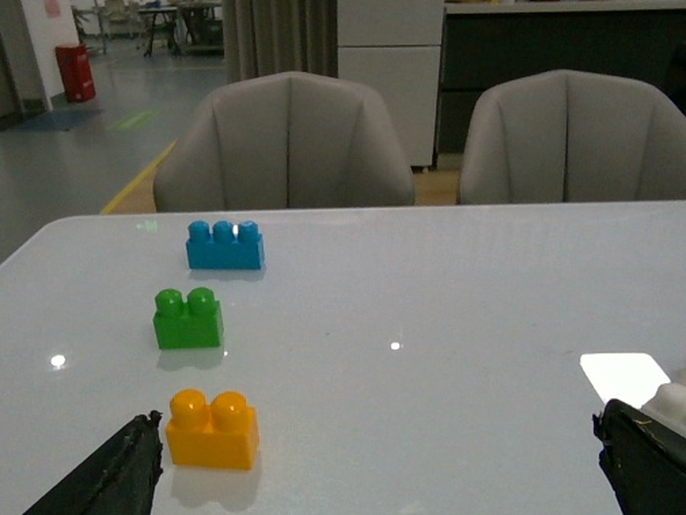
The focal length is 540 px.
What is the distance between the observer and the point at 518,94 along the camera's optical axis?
3.453ft

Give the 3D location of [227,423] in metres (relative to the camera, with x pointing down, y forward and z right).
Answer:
(0.120, 0.383, -0.084)

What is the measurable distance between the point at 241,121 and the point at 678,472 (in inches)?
40.25

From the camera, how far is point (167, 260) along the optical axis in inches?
29.10

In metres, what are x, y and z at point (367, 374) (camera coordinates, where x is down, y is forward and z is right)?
(0.111, 0.512, 0.023)

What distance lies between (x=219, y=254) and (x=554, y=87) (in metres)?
0.728

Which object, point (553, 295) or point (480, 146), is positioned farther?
point (480, 146)

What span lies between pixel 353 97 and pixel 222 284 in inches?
19.70

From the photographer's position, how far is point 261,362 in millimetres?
529

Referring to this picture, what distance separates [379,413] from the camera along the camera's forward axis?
0.463 meters

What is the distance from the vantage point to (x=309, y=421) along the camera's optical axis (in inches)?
17.85

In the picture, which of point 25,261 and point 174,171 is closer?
point 25,261

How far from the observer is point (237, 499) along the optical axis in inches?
15.02

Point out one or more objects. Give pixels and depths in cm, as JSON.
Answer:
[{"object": "yellow block", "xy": [211, 428], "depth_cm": 38.6}]

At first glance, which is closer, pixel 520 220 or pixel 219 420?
pixel 219 420

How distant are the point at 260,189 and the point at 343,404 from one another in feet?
2.132

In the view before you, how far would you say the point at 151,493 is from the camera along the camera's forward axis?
0.304ft

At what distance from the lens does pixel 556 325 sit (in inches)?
23.04
